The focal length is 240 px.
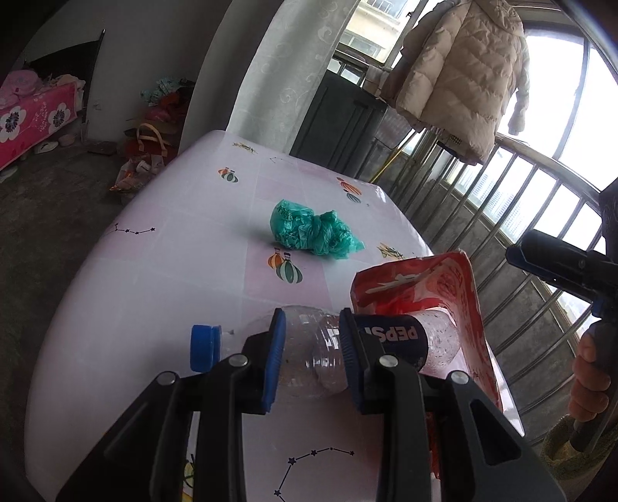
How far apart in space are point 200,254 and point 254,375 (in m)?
0.172

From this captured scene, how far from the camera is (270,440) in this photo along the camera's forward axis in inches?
4.79

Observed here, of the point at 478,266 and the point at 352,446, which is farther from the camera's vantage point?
the point at 478,266

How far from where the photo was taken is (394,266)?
0.177 m

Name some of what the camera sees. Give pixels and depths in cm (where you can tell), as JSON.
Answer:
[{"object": "beige coat", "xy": [464, 77]}, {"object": "metal railing", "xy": [532, 214]}, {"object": "table", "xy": [155, 290], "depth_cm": 16.6}, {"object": "crumpled green plastic bag", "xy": [313, 232], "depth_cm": 28.0}, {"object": "blue cap", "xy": [203, 348]}, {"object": "clear Pepsi bottle", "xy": [305, 348]}]

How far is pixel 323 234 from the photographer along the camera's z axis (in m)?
0.278

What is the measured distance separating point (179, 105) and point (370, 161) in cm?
128.7

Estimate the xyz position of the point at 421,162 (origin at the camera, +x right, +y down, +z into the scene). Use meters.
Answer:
(0.808, -0.700, 1.487)

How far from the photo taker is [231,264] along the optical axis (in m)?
0.227

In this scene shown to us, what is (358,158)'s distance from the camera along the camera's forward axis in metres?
1.023

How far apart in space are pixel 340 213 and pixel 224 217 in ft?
0.740

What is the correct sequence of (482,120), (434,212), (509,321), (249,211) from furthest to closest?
1. (434,212)
2. (509,321)
3. (482,120)
4. (249,211)

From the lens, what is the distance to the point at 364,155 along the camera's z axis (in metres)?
1.014

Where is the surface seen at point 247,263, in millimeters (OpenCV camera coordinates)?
(-62, 4, 236)

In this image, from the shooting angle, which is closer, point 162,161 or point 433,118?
point 433,118

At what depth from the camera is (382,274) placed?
184 millimetres

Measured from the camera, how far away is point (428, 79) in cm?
61.9

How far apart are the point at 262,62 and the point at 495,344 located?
4.625 feet
